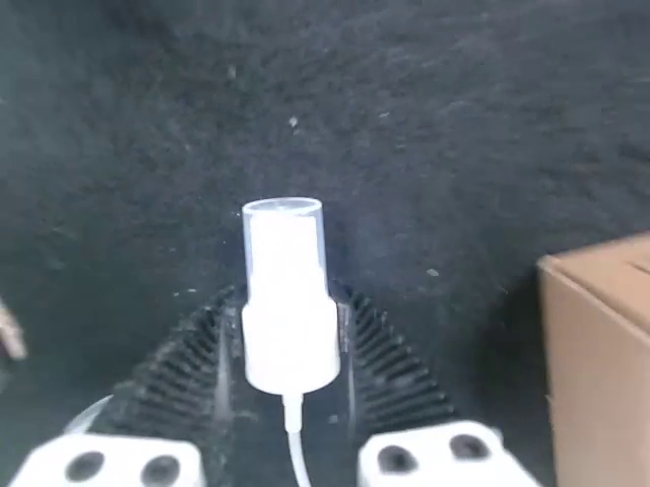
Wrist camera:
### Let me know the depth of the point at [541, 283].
13.8 centimetres from the camera.

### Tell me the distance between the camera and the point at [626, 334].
The depth is 9.8 centimetres.

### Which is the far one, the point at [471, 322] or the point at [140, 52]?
The point at [471, 322].

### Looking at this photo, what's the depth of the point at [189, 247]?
The camera is 13.5 centimetres from the point at [189, 247].

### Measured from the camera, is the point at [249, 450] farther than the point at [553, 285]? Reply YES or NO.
YES

